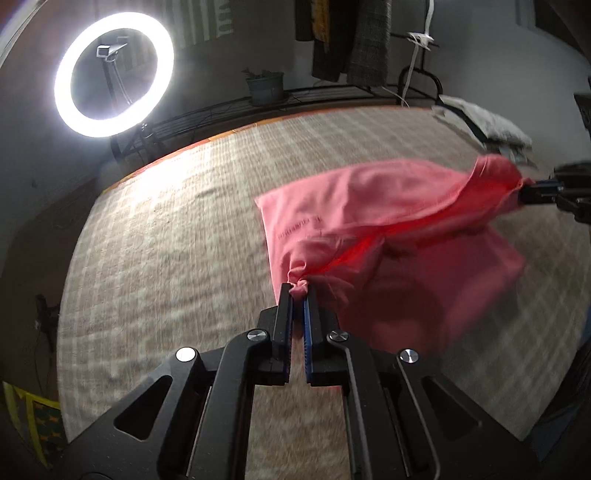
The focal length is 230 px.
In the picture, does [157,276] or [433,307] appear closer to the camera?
[433,307]

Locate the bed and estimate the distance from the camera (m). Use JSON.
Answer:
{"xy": [166, 240], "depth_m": 0.252}

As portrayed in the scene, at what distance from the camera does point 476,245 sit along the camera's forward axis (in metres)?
0.19

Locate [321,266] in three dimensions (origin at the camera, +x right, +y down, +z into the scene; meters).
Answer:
(0.016, 0.022, 0.147)

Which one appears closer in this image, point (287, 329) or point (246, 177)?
point (287, 329)

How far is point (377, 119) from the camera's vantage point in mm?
428

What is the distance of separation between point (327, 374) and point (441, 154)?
41.0cm

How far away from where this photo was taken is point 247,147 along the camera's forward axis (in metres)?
0.38

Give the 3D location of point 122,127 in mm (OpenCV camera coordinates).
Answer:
(-333, -202, 303)

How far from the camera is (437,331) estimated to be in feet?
0.50

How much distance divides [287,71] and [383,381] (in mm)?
1444

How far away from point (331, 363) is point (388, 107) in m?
0.60

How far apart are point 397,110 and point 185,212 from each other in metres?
0.53

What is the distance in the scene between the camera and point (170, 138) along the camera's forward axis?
711 millimetres

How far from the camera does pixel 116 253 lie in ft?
0.81

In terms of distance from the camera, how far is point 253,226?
0.25 m

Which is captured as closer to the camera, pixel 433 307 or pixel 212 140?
pixel 433 307

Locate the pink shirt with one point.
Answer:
[369, 207]

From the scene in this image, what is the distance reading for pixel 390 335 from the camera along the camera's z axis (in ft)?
0.52
